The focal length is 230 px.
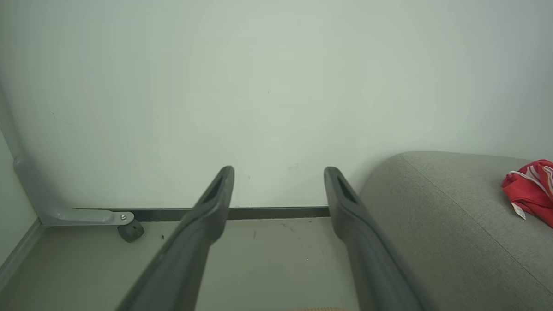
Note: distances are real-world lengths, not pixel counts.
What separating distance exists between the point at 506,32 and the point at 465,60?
12.5cm

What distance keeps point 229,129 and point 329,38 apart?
1.044 ft

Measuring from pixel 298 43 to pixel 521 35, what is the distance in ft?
2.09

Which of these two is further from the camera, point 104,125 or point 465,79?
point 465,79

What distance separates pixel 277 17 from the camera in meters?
0.47

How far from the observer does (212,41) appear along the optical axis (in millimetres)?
467

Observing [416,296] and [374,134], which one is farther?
[374,134]

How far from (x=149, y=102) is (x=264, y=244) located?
50.6 cm

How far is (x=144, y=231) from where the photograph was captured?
63.2cm

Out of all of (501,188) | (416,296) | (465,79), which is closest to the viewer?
(416,296)

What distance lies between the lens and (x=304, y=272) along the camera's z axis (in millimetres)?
629

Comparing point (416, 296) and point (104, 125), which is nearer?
point (416, 296)

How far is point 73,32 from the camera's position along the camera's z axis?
1.346ft

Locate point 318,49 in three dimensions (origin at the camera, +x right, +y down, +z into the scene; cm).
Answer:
(9.7, -24.2, 51.3)

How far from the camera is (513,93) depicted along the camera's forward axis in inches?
26.55

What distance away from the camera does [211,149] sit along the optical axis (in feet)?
1.96

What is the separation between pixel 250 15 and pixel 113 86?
1.066ft

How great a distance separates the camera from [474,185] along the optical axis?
49.9cm

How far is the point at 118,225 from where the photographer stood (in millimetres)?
645

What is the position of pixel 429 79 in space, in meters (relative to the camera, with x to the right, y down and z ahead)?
(0.420, -0.209, 0.604)

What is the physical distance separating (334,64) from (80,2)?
1.698ft

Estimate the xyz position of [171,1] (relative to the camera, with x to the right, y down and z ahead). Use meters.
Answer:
(-0.195, -0.288, 0.418)

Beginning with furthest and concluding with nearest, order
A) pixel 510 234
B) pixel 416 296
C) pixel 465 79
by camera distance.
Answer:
pixel 465 79 → pixel 510 234 → pixel 416 296
